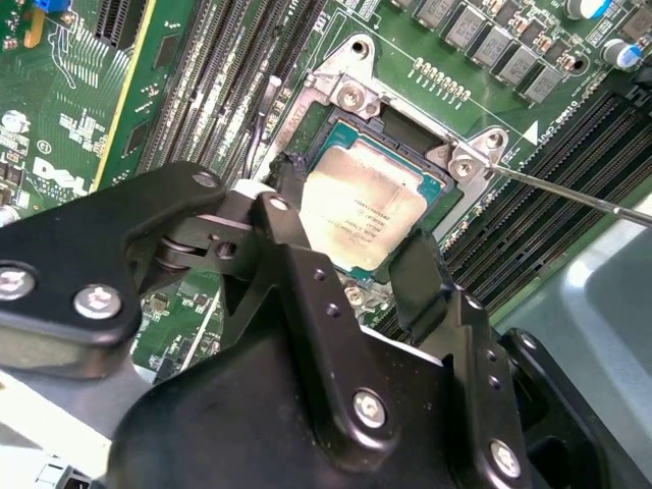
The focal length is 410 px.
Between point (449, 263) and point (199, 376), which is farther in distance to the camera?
point (449, 263)

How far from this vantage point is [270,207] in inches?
4.34

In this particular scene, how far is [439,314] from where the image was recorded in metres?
0.120

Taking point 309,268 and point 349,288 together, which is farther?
point 349,288

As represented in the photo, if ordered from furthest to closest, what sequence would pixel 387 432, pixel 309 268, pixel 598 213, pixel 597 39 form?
pixel 598 213, pixel 597 39, pixel 309 268, pixel 387 432

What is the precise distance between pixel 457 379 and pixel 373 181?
76 millimetres

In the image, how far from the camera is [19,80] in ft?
0.448

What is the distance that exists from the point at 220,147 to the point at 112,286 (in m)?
0.089

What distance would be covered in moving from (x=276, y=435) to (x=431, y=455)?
0.093 feet

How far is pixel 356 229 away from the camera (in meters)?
0.153

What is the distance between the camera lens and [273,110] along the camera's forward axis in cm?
13.8

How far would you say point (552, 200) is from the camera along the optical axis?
150 mm

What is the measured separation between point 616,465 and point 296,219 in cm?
9.2

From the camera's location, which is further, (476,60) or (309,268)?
(476,60)

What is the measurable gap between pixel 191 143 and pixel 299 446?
114mm

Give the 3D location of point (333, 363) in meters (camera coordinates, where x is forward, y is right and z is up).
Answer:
(0.068, 0.001, -0.020)

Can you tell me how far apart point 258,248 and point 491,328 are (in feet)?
0.238

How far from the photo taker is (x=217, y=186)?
107 mm

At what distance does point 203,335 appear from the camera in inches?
7.92

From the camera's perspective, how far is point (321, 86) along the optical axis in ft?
0.433

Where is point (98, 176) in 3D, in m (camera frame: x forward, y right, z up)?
(0.119, -0.067, 0.019)

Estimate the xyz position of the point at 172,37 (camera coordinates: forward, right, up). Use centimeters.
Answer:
(11.4, -4.3, 5.8)

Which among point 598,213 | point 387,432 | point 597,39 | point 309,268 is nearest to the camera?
point 387,432
